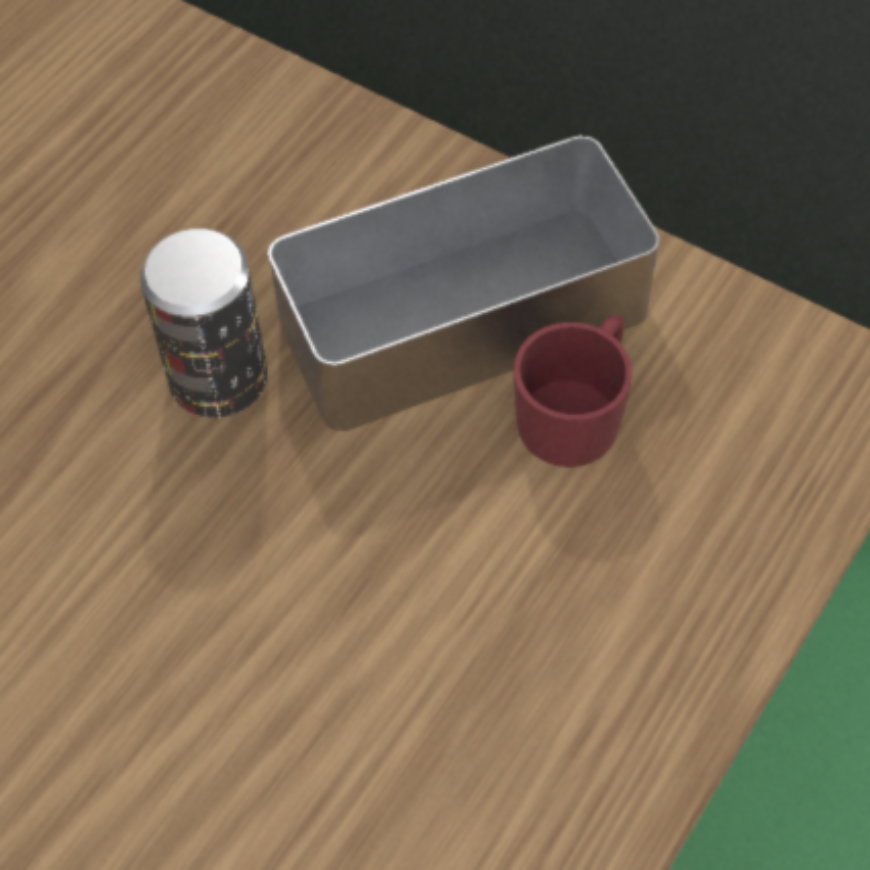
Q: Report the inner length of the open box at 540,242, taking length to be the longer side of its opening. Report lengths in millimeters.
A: 230
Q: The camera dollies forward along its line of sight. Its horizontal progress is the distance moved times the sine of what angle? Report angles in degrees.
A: 32
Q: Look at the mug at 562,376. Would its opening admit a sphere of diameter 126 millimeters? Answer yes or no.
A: no
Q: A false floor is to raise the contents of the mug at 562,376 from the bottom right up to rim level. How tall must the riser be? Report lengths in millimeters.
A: 56
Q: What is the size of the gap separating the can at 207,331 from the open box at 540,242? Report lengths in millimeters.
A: 19
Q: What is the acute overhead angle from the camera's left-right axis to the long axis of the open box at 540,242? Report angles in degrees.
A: 23
